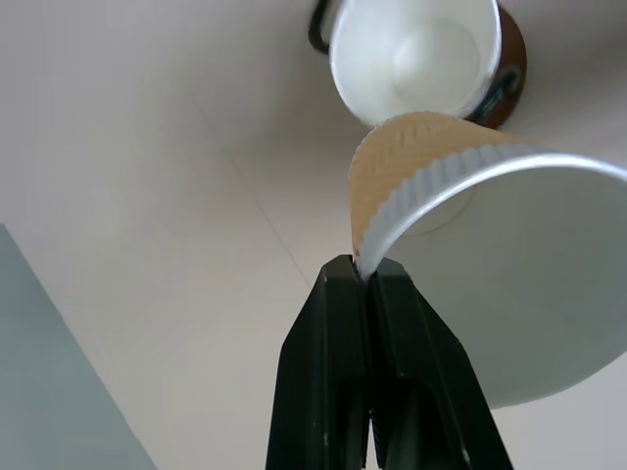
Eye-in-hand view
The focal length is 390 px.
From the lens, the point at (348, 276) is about 7.8 cm away.
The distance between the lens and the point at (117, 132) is 41.3 cm.
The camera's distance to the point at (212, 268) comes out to 40.8 cm.
